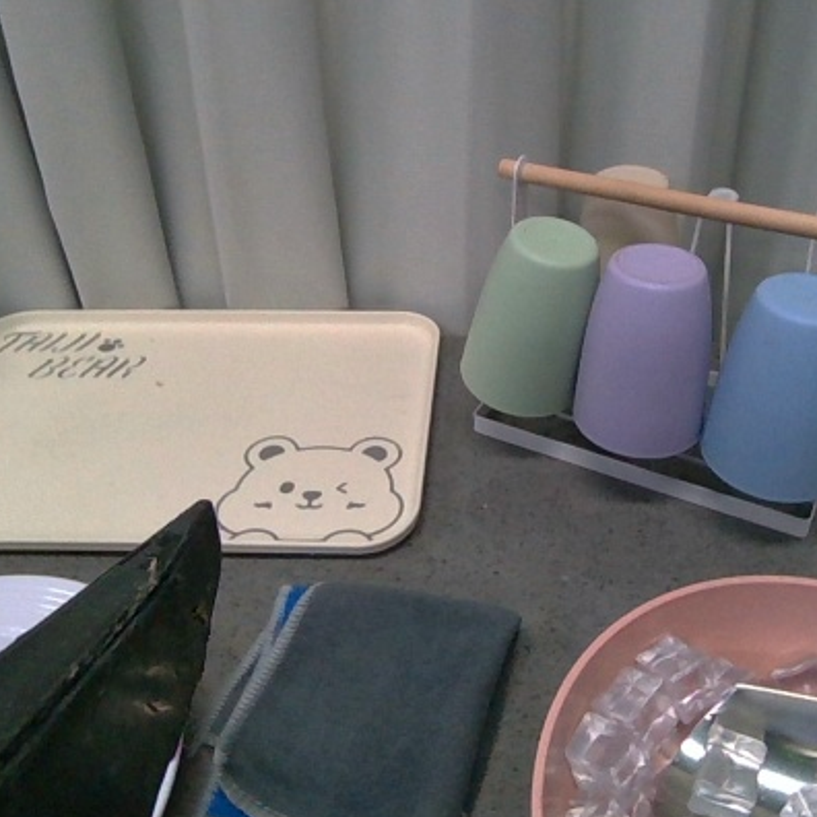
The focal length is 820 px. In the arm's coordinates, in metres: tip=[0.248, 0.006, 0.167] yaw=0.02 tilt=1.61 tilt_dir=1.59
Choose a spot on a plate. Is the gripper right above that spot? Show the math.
Plate: pixel (754, 622)
Where the gripper would land: below the picture
Error right in the picture ≈ 0.098 m
Error up in the picture ≈ 0.162 m
Picture right, in the arm's axes = (cos(yaw), sin(yaw)) = (cos(0.02), sin(0.02)) = (1.000, 0.020)
Picture up, in the arm's axes = (-sin(yaw), cos(yaw)) = (-0.020, 1.000)
Move = error right × picture right + error up × picture up = 0.098 × (1.000, 0.020) + 0.162 × (-0.020, 1.000) = (0.095, 0.164) m
Goal = tip + move = (0.248, 0.006) + (0.095, 0.164) = (0.343, 0.170) m
Length of the move = √(0.095² + 0.164²) = 0.190 m
Lined up (within 0.02 m)? 0.190 ≥ 0.02, so no
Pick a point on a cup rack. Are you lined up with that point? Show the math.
Cup rack: pixel (681, 477)
Where the gripper would land: below the picture
Error right in the picture ≈ 0.111 m
Error up in the picture ≈ 0.331 m
Picture right, in the arm's axes = (cos(yaw), sin(yaw)) = (cos(0.02), sin(0.02)) = (1.000, 0.020)
Picture up, in the arm's axes = (-sin(yaw), cos(yaw)) = (-0.020, 1.000)
Move = error right × picture right + error up × picture up = 0.111 × (1.000, 0.020) + 0.331 × (-0.020, 1.000) = (0.104, 0.333) m
Goal = tip + move = (0.248, 0.006) + (0.104, 0.333) = (0.352, 0.339) m
Length of the move = √(0.104² + 0.333²) = 0.349 m
Lined up (within 0.02 m)? 0.349 ≥ 0.02, so no
